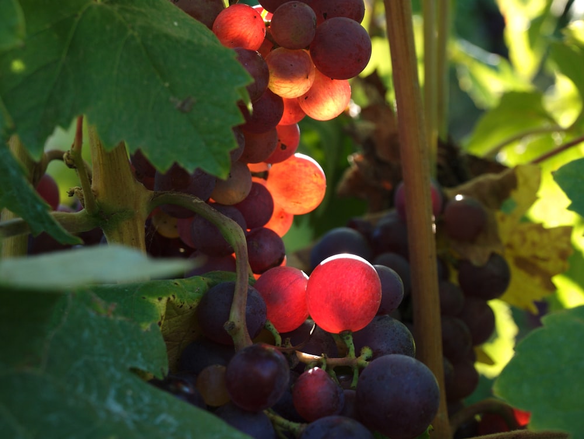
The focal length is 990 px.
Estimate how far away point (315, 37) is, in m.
0.242
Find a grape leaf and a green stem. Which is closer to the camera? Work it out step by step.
Grape leaf: pixel (530, 244), depth ≈ 32.4 cm
Green stem: pixel (238, 249), depth ≈ 22.7 cm
Comparison: 22.7 < 32.4
Closer to the camera: green stem
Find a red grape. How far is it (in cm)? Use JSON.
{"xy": [343, 293], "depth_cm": 22.6}
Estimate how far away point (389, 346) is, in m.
0.234
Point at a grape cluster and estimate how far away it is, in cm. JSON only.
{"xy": [452, 274], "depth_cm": 32.8}
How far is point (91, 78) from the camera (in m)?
0.213
